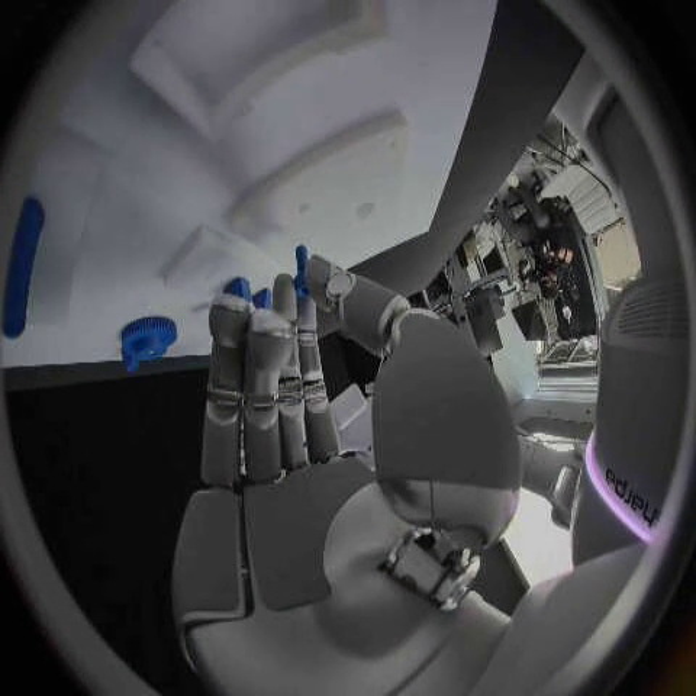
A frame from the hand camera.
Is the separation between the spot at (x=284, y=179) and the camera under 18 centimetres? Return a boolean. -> True
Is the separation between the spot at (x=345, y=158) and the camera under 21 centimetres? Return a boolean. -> True
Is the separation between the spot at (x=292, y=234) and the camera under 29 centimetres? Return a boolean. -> True
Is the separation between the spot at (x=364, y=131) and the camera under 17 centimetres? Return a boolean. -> True
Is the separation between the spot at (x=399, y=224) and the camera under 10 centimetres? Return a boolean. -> False
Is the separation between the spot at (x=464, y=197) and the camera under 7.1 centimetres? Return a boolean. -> False
